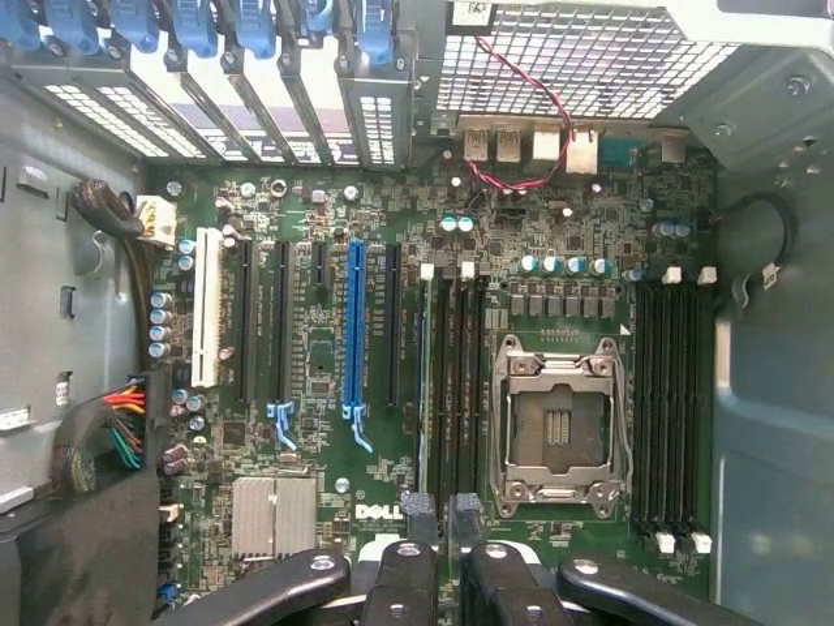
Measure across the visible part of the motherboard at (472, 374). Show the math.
True span: about 30.8 cm
Endpoints: (174, 377), (710, 372)
Span in the image = sqrt((710 - 174)^2 + (377 - 372)^2) = 536 px
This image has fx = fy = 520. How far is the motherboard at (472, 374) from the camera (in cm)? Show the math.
Depth = focal length * true span / span in the image = 520 * 30.8 / 536 = 29.9 cm
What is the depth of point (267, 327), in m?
0.29
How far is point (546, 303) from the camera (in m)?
0.29
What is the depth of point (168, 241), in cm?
28.5
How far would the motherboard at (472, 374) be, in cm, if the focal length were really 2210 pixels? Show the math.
Depth = focal length * true span / span in the image = 2210 * 30.8 / 536 = 127.0 cm
